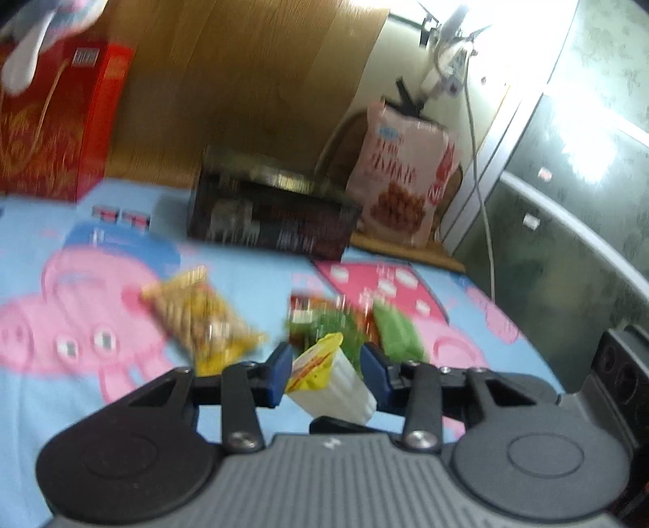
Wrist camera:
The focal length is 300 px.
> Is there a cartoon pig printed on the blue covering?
Yes, there is.
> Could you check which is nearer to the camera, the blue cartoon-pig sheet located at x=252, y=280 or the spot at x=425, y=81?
The blue cartoon-pig sheet located at x=252, y=280
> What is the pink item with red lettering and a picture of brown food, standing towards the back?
A snack bag
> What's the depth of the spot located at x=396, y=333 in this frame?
Approximately 26.1 centimeters
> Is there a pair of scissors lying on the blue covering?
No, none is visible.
